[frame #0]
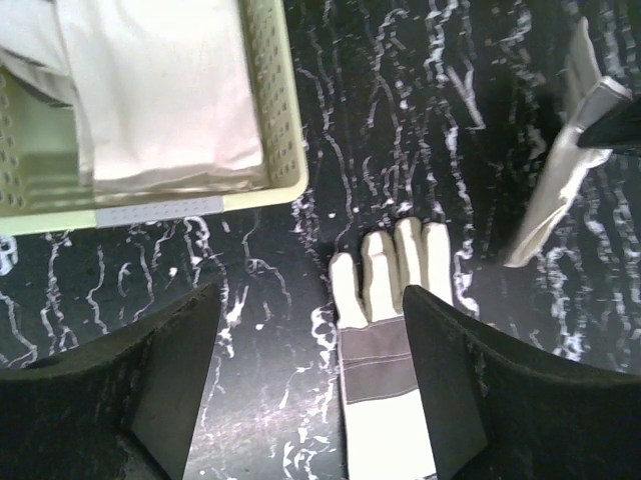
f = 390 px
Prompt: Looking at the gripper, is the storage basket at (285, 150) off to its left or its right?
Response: left

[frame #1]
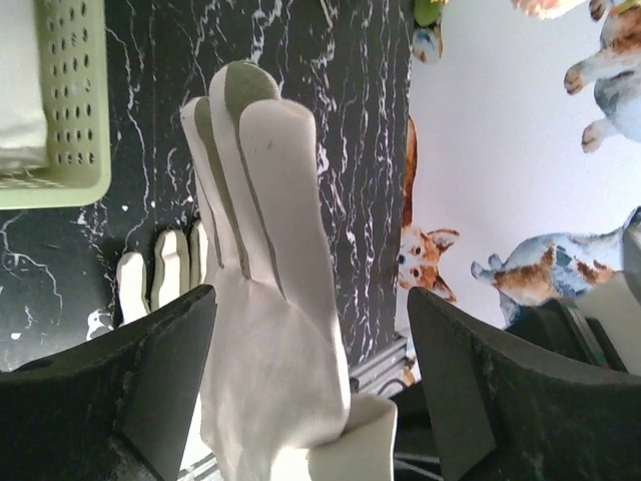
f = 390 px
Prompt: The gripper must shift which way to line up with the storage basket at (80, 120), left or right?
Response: left

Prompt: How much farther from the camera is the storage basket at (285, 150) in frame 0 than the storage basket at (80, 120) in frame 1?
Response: 5.7 centimetres

